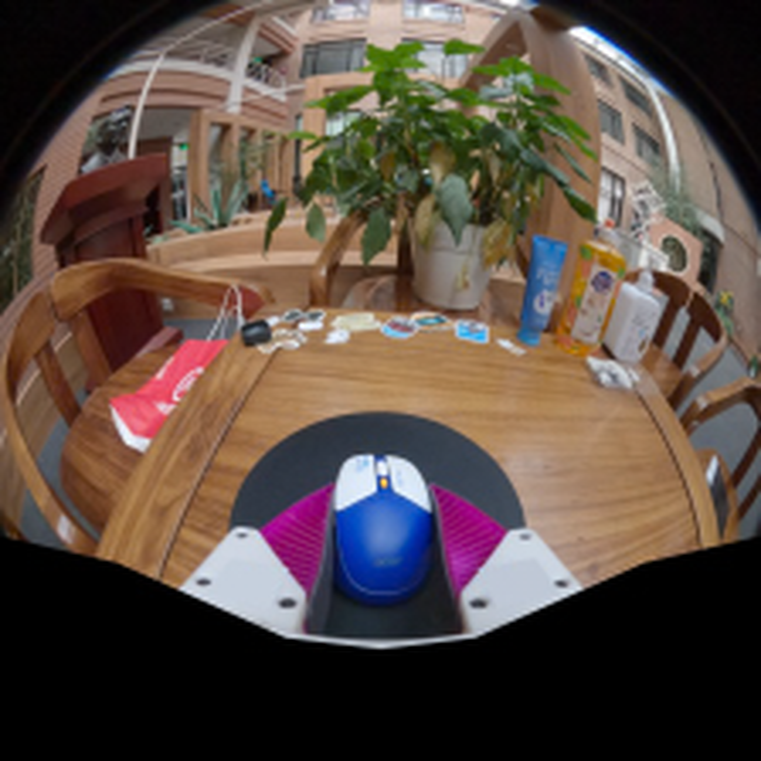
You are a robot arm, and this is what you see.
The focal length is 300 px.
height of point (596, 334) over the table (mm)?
43 millimeters
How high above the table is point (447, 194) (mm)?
184 millimeters
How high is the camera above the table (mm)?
195 millimeters
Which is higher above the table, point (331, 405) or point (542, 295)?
Point (542, 295)
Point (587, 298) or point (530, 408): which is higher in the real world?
Point (587, 298)
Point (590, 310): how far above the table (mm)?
77 millimeters
